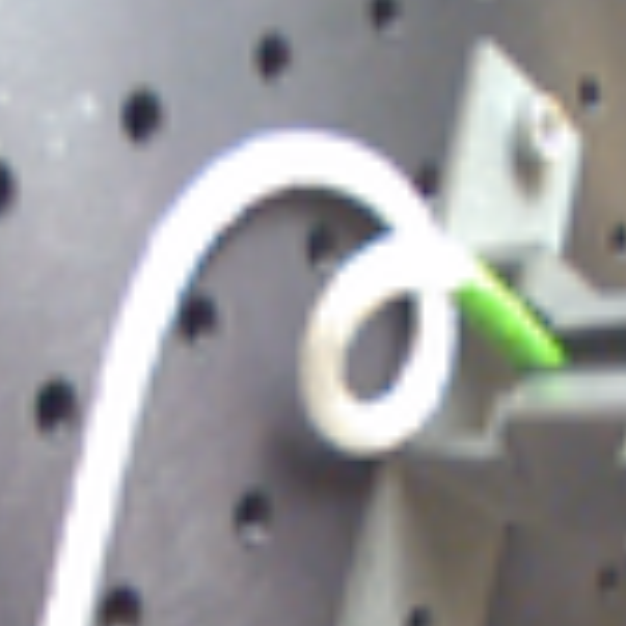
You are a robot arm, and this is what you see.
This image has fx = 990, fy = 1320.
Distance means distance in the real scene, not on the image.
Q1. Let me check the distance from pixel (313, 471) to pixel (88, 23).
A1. Estimated: 64 mm.

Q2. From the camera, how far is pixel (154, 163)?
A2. I'd say 144 mm.

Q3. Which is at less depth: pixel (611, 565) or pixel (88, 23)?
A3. I'd say pixel (88, 23).

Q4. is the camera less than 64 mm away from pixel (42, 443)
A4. No

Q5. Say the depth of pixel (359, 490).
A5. That's 163 mm.

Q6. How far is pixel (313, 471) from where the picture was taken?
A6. 158 mm or so.

